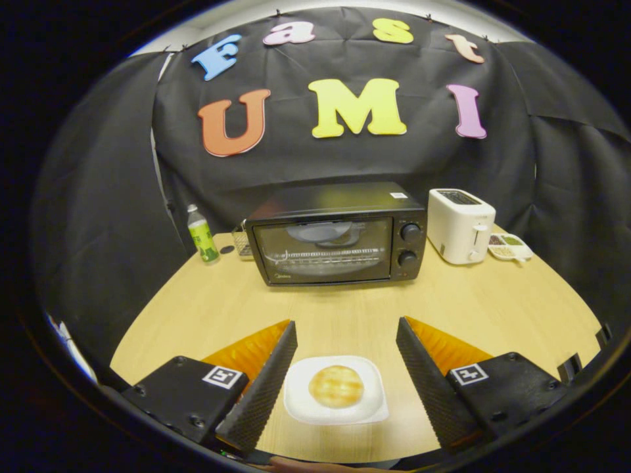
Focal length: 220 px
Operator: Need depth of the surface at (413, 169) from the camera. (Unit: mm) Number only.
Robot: 718
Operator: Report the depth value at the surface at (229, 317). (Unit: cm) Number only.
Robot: 41
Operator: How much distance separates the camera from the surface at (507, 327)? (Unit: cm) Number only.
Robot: 24
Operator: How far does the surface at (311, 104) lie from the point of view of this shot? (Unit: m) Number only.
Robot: 0.69
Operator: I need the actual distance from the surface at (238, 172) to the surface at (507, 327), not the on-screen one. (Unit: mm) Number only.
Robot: 988
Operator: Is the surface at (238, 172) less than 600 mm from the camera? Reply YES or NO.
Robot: NO.
